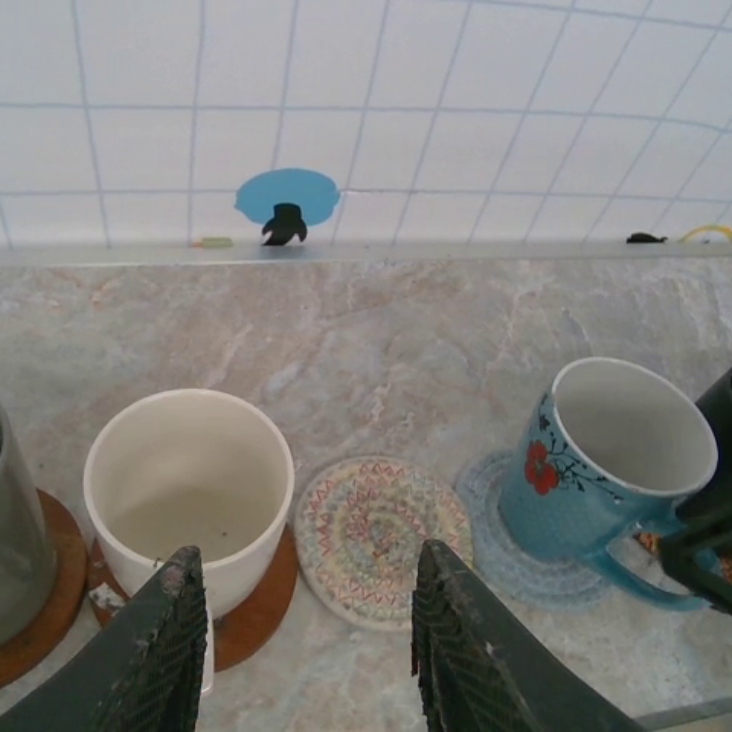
Q1. Guess how far the wooden coaster at (17, 656) is from the lens. In inches, please. A rough figure will do. Reply in plain English.
A1. Around 11 in.

Q2. Hey, is the pale blue coaster at (552, 586) within 20 in of your fingertips right now? Yes or no?
A2. yes

Q3. Depth to the white cup, please. In inches, please. A rough figure will do. Reply in plain English.
A3. It's roughly 11 in from the lens.

Q4. Which way to the white cup from the tool tip, left or right? Reply in plain English.
A4. The white cup? left.

Q5. Is the wooden coaster at (17, 656) leftward or rightward of the gripper? Reply in plain English.
A5. Left!

